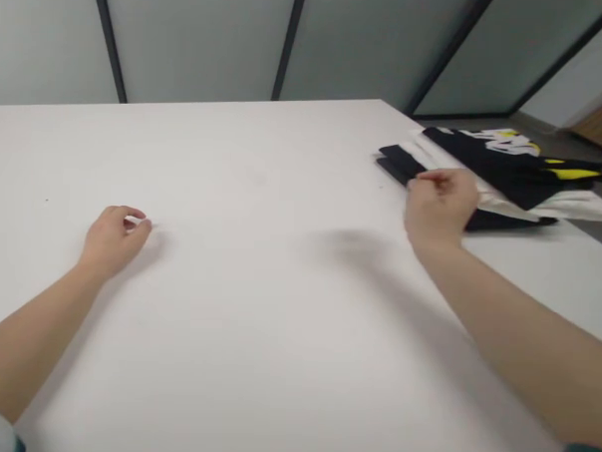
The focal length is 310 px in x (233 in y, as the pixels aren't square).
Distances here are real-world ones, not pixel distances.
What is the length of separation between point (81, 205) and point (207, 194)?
0.220 metres

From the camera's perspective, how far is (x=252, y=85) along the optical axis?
184.8 centimetres

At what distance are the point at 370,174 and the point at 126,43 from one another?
5.733 ft

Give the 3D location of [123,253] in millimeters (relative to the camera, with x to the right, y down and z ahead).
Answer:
(-214, 49, 346)

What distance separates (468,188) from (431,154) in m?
0.254

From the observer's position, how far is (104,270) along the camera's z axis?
322mm

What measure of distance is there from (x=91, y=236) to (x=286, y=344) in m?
0.283

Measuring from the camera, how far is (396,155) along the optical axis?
70.4cm

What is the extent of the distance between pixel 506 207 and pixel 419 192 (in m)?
0.191

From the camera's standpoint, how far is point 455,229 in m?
0.418

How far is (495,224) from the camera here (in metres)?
0.617

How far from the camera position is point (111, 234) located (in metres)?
0.339

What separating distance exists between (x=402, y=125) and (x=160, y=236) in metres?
0.744

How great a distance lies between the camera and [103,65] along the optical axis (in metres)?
1.407

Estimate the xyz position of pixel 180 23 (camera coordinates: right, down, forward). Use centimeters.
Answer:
(-59.2, -141.0, 136.8)

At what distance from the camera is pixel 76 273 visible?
300mm

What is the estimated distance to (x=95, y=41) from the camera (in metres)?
1.295

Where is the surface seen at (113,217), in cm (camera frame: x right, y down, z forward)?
(-24.2, -1.0, 35.9)
